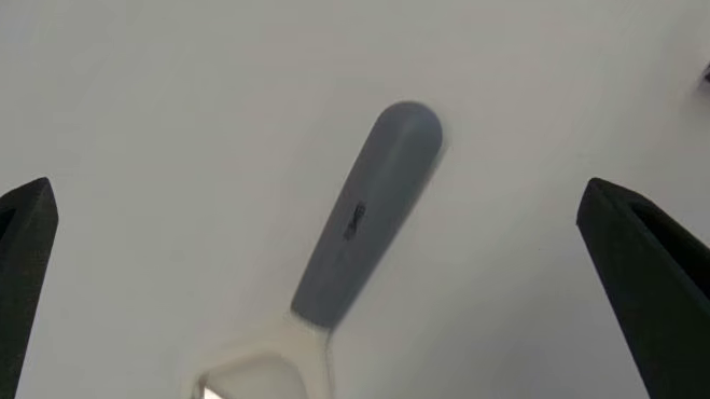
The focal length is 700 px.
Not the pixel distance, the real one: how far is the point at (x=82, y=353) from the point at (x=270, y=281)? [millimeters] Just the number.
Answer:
92
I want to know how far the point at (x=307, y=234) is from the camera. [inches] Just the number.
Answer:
10.5
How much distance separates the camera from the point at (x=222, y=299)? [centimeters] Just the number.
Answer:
27.3
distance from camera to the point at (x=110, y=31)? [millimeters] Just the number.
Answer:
287
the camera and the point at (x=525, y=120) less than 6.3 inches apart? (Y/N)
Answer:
N
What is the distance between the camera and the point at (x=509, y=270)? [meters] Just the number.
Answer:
0.251
